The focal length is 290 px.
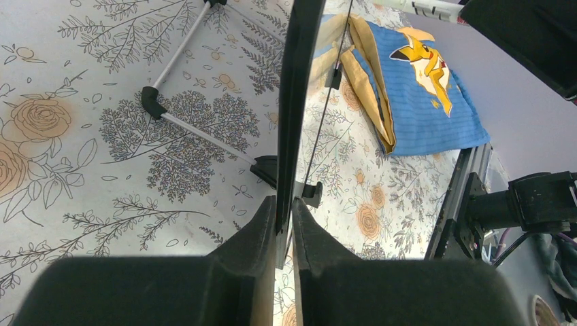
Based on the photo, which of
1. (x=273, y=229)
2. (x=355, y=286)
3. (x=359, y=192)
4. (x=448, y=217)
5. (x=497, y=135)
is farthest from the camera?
(x=497, y=135)

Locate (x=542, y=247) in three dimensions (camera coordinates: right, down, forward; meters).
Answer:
(0.615, 0.199, 0.704)

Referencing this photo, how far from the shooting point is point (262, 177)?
0.262 meters

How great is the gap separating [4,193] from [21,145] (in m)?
0.029

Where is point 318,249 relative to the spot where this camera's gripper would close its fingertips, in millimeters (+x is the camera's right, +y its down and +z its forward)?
(10, 5, -68)

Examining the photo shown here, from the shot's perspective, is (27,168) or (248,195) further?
(248,195)

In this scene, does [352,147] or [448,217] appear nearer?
[352,147]

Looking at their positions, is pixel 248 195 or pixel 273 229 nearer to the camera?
pixel 273 229

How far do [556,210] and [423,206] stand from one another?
0.594 feet

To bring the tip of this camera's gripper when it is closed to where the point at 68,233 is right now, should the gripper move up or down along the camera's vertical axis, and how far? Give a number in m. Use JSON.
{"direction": "down", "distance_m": 0.020}

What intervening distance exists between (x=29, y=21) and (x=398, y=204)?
40.2 centimetres

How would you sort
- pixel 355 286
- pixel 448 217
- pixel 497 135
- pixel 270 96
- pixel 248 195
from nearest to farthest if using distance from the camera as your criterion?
pixel 355 286 → pixel 248 195 → pixel 270 96 → pixel 448 217 → pixel 497 135

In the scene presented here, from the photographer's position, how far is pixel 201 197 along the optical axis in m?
0.223

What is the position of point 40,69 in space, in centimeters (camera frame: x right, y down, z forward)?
(-15.7, -6.1, 18.2)

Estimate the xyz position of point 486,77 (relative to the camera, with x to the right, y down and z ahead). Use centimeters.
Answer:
(46.3, -21.0, 68.1)

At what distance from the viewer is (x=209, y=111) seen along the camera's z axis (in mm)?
251

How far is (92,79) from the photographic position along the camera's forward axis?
19.9 centimetres

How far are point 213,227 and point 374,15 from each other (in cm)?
49.6

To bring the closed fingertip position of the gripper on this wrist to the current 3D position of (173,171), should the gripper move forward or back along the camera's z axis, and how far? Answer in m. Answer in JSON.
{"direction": "forward", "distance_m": 0.066}

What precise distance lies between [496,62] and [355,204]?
58.0 cm

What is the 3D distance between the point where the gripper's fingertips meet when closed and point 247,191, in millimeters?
107

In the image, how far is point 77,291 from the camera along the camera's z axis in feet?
0.103

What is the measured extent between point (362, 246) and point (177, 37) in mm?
278

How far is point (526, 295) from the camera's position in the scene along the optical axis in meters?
0.578

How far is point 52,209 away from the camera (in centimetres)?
16.5

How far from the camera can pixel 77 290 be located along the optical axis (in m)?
0.031

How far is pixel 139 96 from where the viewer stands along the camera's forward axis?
0.216 metres
